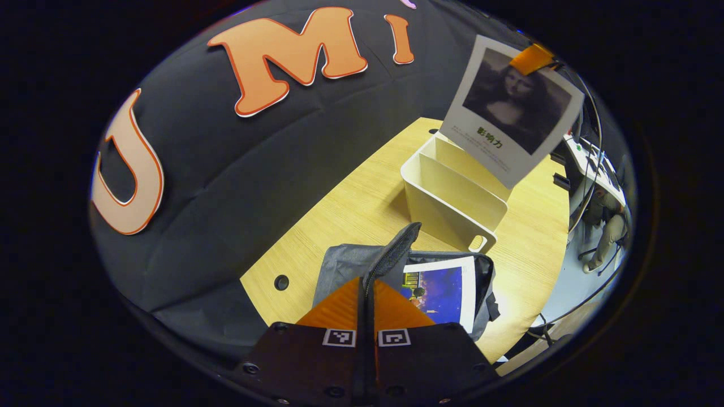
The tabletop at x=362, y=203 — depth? 0.575 m
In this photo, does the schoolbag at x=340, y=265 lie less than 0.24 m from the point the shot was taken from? no
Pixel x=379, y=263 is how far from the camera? 0.137 m
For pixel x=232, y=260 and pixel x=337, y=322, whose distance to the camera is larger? pixel x=232, y=260
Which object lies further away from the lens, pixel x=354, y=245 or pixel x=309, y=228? pixel x=309, y=228
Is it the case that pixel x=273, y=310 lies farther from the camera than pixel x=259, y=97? yes
